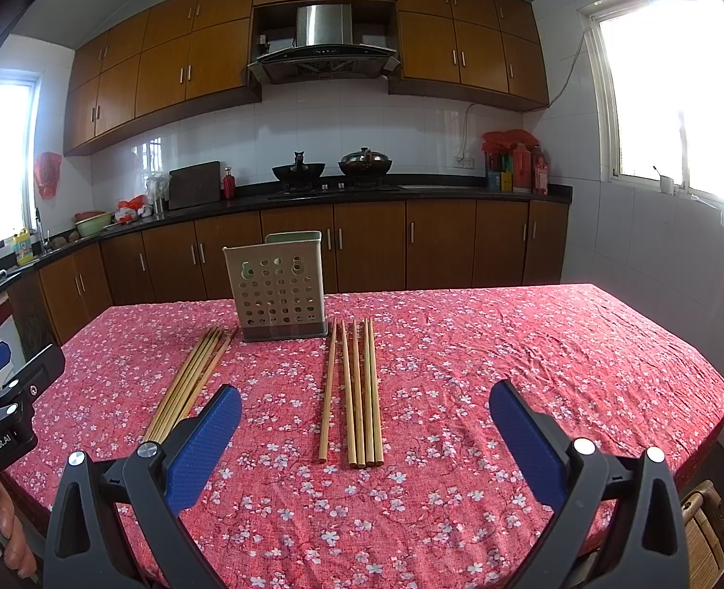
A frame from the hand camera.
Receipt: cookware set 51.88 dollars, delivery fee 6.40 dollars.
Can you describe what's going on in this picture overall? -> This is a kitchen with brown cabinets along the back wall and a table in front covered by a red flowery cloth. Two groups of chopsticks and a perforated holder sit on the table, while dark gripper arms with blue pads reach in from the bottom.
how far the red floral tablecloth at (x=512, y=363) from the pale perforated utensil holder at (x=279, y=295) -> about 32.6 centimeters
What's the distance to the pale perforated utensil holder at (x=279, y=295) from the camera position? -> about 40.2 centimeters
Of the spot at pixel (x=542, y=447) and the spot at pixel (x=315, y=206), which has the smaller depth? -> the spot at pixel (x=542, y=447)
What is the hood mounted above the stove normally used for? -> Drawing away cooking smoke and steam.
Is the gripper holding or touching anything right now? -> No, the grippers appear to be empty.
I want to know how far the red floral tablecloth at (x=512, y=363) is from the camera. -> about 34.6 centimeters
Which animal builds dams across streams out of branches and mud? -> Beavers build dams from branches and mud.
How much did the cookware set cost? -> The cookware set cost 51.88 dollars.
